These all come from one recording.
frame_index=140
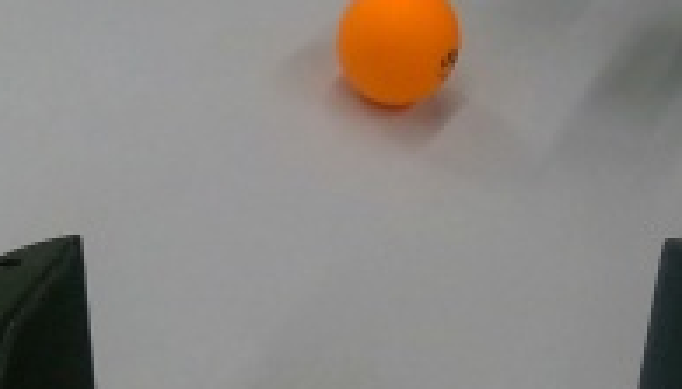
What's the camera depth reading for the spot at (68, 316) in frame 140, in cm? 9.0 cm.
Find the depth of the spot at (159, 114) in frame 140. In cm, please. 24.6 cm.
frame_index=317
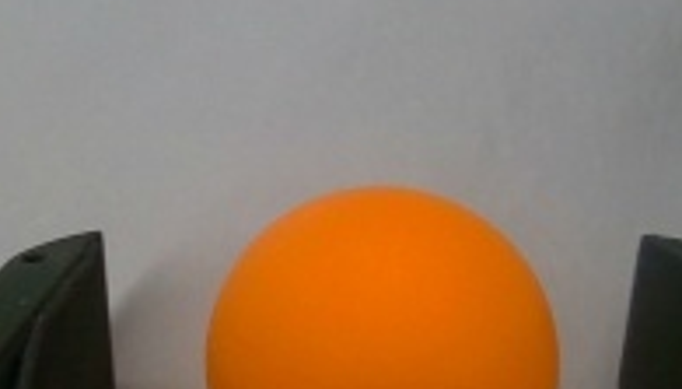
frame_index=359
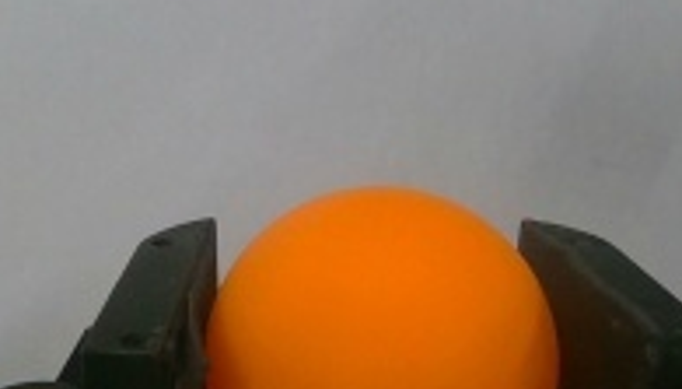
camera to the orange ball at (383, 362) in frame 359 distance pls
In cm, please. 7.5 cm.
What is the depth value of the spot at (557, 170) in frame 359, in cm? 17.3 cm.
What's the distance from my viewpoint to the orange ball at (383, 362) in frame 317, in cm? 7.2 cm.
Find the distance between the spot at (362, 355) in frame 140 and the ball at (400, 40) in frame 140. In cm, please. 10.1 cm.
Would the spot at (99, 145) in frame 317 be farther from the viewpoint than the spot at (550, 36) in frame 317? No.
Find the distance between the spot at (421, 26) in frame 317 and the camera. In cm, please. 15.3 cm.
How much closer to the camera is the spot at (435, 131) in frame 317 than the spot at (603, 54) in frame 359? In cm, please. 6.0 cm.
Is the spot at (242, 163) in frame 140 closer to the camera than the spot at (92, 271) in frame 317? No.
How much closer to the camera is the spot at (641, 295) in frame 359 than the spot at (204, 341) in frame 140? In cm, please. 10.7 cm.
